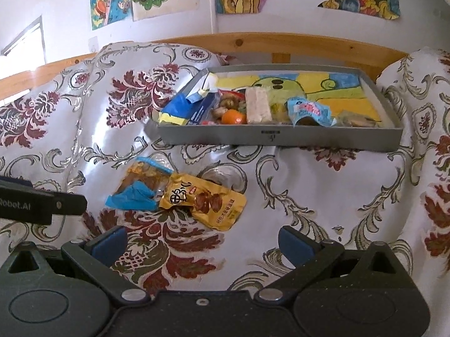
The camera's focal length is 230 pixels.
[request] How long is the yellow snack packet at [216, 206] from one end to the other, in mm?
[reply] About 94 mm.
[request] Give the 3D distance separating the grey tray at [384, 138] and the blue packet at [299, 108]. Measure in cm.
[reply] About 12.0 cm.
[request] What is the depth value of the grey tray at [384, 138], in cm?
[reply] About 22.3 cm.
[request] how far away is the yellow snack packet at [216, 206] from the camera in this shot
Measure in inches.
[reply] About 10.6 in.
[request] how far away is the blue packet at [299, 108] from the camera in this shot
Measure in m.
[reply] About 0.274 m.
